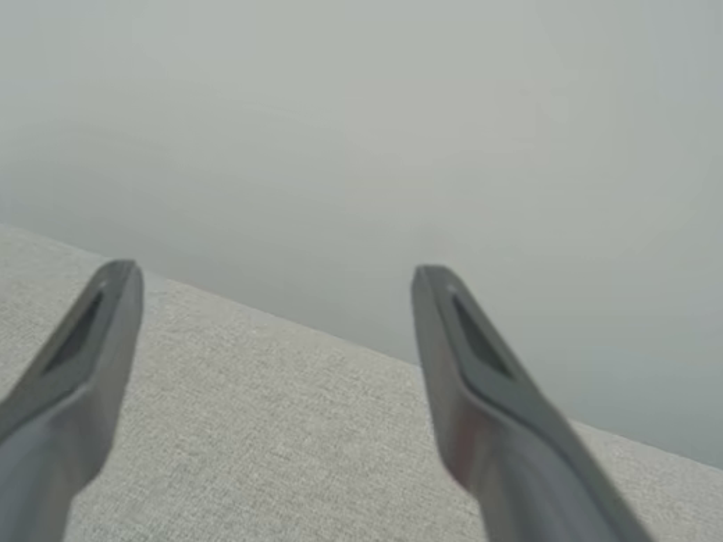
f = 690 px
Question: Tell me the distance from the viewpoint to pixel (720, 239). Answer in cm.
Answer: 49 cm or so.

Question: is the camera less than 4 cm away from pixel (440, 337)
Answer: nope

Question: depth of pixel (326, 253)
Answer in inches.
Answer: Looks like 25 in.

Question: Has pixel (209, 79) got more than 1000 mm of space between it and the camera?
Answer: nope

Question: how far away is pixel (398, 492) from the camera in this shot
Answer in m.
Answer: I'd estimate 0.33 m.

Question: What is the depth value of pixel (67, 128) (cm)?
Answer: I'd say 69 cm.

